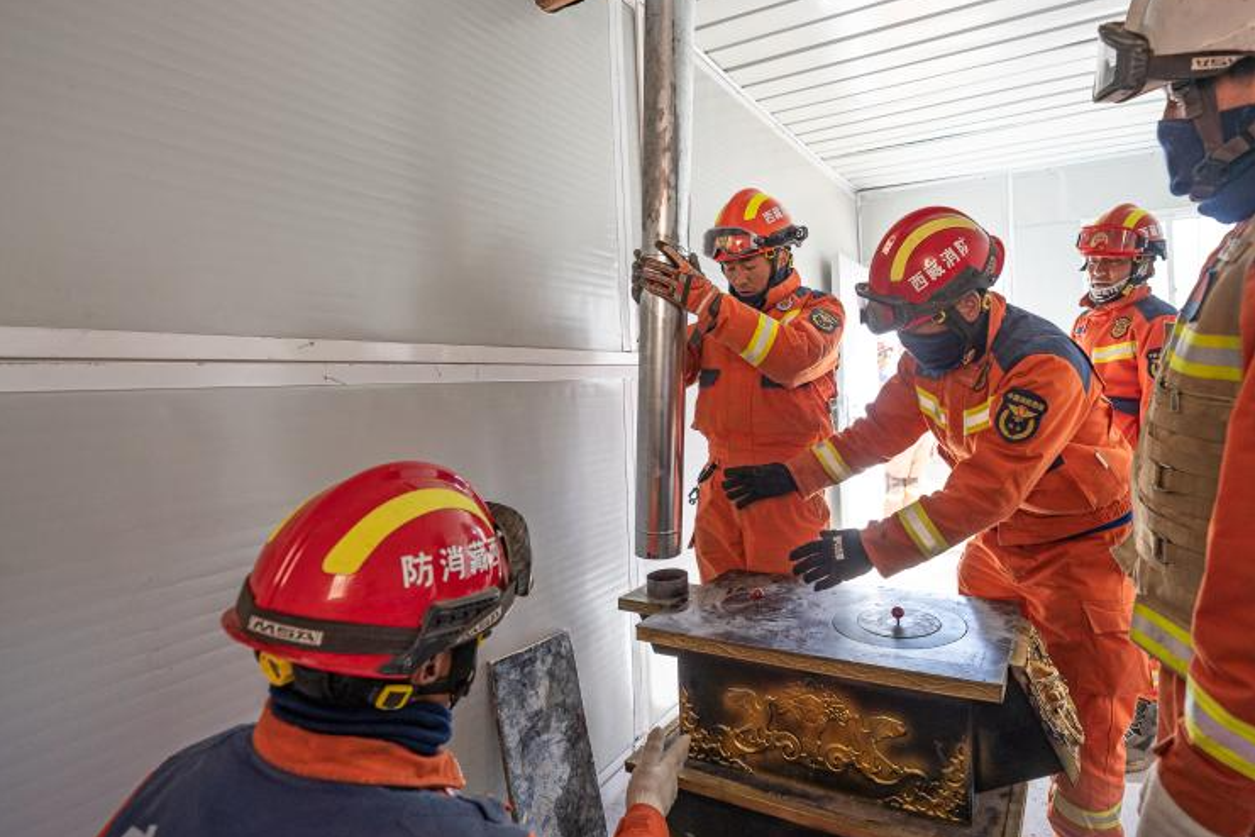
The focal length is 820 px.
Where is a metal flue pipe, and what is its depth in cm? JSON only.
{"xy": [656, 166], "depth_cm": 186.1}
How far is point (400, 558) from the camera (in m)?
0.828
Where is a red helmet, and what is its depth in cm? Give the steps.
Pixel: (383, 575)
Edges: (221, 624), (524, 526)
Apparent span = √((524 - 221)² + (624 - 526)²) = 318 px
Actual span ≈ 32.2 cm
Distance = focal length × actual span / apparent span = 820 × 32.2 / 318 = 83.0 cm
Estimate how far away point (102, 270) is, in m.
1.074
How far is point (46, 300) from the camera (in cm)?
102.2
